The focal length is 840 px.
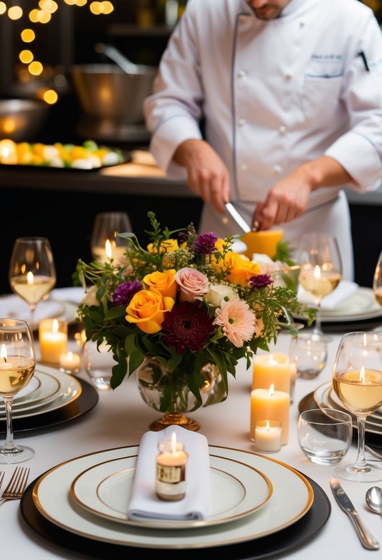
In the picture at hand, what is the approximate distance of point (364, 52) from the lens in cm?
225

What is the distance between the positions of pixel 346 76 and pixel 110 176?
1.01 metres

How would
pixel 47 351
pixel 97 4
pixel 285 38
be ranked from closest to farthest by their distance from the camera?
pixel 47 351 < pixel 285 38 < pixel 97 4

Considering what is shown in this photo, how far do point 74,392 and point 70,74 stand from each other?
2.87m

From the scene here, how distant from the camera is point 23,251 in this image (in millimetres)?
1486

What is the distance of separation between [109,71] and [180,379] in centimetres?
254

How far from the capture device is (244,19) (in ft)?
7.46

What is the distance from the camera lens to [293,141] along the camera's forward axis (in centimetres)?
231

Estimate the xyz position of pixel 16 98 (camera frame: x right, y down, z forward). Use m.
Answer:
(-0.80, -0.83, 3.84)

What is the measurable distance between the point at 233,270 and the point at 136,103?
2393 mm

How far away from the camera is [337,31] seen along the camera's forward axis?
227 cm

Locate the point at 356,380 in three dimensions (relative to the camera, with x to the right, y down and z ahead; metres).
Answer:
(0.20, 0.12, 1.04)

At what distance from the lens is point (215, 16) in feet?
7.65

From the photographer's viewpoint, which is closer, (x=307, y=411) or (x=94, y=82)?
(x=307, y=411)

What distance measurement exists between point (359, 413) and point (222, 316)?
0.68ft

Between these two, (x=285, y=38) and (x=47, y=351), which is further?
(x=285, y=38)

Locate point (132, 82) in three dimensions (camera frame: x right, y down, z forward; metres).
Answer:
(-0.23, -0.79, 3.36)

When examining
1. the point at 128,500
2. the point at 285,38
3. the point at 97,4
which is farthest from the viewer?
the point at 97,4

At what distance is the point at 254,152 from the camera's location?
2.31 meters

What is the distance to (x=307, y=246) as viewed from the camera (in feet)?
5.33

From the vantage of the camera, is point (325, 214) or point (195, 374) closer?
point (195, 374)

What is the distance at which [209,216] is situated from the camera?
7.95 ft

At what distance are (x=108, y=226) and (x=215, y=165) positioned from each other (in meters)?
0.43
